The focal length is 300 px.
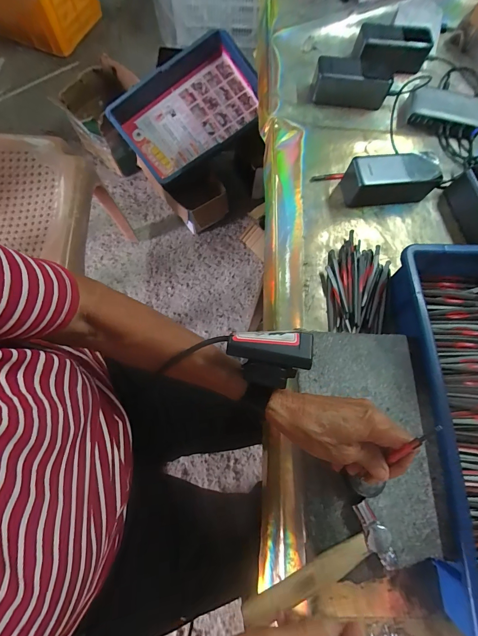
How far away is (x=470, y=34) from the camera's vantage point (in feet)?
1.881

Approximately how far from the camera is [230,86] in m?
0.924

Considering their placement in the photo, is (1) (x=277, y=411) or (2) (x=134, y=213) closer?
(1) (x=277, y=411)

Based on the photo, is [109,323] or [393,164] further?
[393,164]

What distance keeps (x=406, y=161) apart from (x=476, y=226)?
141 mm

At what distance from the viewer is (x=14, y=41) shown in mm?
1135

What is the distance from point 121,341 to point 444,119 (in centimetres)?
62.7

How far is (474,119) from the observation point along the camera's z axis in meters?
0.511

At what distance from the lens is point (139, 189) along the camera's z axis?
106.4cm

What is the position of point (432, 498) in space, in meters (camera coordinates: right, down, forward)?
(0.200, 0.186, 0.312)

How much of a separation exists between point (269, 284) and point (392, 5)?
623 millimetres

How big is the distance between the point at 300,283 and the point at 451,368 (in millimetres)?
216

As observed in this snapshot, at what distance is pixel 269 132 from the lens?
54.4cm

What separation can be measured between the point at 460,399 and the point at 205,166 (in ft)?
2.925

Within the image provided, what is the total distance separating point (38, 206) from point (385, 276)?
652 millimetres

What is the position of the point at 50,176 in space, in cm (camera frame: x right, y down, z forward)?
(-37.7, -28.2, 60.3)

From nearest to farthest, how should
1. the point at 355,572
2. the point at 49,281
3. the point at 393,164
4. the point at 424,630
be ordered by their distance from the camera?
the point at 49,281, the point at 355,572, the point at 424,630, the point at 393,164

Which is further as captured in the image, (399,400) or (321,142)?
(321,142)

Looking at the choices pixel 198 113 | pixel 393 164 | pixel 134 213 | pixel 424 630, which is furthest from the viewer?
pixel 134 213

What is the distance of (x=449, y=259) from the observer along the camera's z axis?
392 mm

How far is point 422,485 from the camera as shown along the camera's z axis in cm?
31.5

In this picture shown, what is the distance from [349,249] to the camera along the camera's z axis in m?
0.435

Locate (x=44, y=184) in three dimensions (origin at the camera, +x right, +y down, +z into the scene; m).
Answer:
(-0.390, -0.269, 0.608)
